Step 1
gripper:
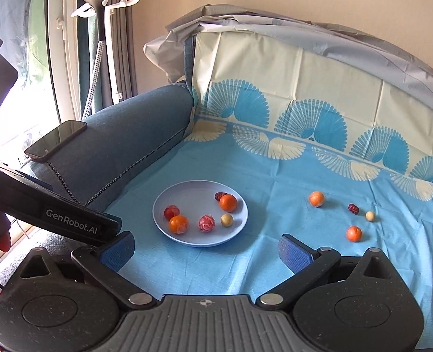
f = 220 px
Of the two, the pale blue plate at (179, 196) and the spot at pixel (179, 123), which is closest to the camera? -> the pale blue plate at (179, 196)
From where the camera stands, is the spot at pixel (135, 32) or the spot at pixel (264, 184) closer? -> the spot at pixel (264, 184)
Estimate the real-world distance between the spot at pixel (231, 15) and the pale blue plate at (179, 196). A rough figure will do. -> 69 cm
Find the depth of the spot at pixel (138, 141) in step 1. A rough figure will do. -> 55 cm
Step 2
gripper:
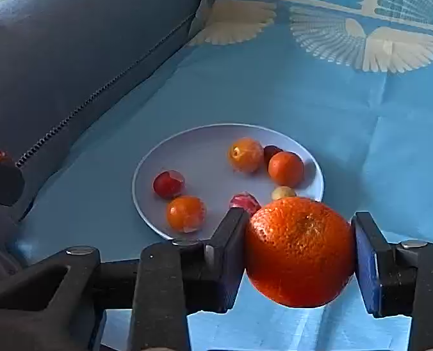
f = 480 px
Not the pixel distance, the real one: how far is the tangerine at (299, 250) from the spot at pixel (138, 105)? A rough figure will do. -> 55 cm
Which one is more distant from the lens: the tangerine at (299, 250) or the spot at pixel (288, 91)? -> the spot at pixel (288, 91)
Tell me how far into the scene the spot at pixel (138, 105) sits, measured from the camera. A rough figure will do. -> 64 cm
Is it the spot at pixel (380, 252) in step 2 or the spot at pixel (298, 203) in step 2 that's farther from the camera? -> the spot at pixel (298, 203) in step 2
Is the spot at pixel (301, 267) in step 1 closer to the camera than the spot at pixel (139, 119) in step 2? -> yes
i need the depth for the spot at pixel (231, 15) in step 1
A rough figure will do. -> 68 cm
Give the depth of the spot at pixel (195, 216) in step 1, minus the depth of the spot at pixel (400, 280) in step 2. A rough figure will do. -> 37 cm
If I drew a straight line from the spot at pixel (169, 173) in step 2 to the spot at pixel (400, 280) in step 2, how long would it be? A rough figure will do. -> 41 cm
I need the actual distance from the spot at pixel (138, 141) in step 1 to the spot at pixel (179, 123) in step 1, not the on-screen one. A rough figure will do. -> 23 cm
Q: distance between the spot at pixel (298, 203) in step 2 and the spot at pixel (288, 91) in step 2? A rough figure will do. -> 55 cm
